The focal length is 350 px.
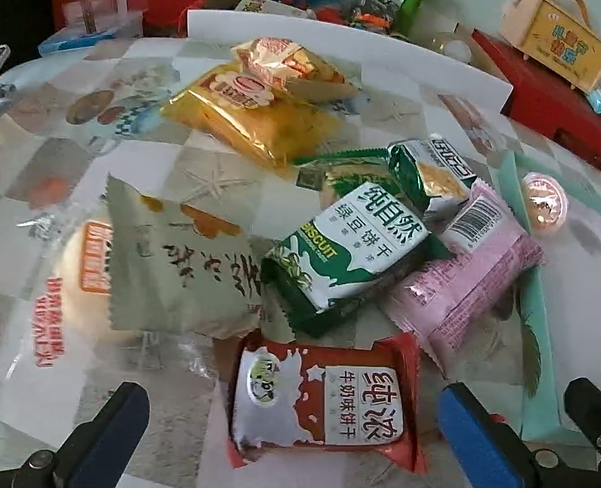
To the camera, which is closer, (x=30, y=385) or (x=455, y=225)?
(x=30, y=385)

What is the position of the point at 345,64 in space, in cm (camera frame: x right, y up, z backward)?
(4.7, 19.0, -32.8)

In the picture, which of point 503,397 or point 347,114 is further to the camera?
point 347,114

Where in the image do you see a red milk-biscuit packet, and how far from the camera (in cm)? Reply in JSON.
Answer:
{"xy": [324, 407], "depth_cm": 11.9}

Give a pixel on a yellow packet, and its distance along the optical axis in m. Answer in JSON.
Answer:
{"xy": [249, 117], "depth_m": 0.196}

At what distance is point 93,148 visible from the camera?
0.217 m

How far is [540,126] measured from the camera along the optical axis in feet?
1.362

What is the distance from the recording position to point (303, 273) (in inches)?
5.78

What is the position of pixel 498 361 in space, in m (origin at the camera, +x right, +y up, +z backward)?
(0.114, -0.063, -0.166)

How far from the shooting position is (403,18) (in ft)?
1.720

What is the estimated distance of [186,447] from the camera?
0.122 meters

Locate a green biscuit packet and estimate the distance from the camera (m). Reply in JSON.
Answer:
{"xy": [349, 253], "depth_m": 0.148}

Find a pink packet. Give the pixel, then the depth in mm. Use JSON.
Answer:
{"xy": [463, 277], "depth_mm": 152}

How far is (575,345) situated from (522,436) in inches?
3.51

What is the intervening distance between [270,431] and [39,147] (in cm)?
26.4

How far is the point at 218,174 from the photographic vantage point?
8.48 inches

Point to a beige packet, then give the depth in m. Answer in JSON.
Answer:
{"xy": [181, 266], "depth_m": 0.129}

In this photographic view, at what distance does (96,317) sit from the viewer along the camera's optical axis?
4.57 inches

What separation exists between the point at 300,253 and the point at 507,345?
5.38 inches

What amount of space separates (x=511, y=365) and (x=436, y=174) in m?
0.129

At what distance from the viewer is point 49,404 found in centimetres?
11.8
